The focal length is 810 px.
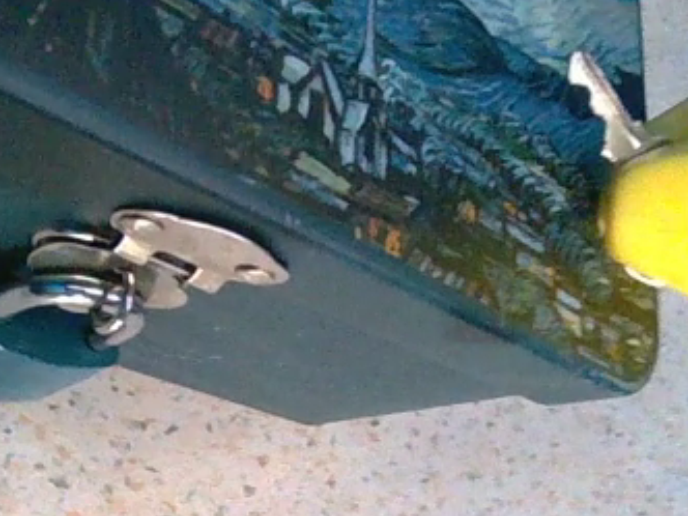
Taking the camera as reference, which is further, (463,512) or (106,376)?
(463,512)

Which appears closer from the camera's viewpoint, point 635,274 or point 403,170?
point 403,170

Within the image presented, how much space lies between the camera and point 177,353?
0.137 metres

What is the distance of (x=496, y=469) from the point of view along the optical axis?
0.226 meters

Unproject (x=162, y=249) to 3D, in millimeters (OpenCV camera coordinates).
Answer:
(-21, -1, 92)

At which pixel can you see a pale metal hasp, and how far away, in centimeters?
(195, 247), 9.0 centimeters

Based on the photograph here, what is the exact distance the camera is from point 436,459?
210 mm

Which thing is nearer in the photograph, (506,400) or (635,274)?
(635,274)

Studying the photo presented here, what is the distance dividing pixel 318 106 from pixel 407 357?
46 millimetres

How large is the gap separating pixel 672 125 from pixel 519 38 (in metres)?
0.027

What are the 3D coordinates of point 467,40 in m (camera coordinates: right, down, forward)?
(0.017, -0.031, 0.121)

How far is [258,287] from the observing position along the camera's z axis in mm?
103

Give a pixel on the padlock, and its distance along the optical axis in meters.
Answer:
(17,336), 0.109 meters

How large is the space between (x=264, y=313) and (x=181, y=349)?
0.094ft

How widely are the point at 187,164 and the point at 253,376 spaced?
0.074 metres

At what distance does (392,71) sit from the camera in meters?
0.106

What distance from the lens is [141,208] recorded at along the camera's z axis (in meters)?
0.085

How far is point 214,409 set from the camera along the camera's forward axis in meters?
0.164

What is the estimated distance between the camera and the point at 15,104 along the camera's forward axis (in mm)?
69
